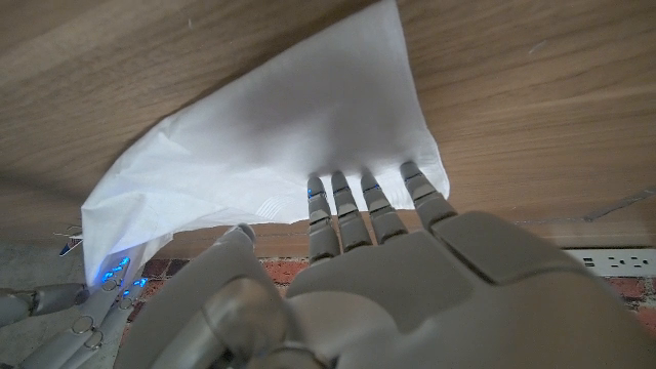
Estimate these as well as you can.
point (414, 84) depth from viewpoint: 11.8 centimeters
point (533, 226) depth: 32.5 centimeters
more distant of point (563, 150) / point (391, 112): Point (563, 150)
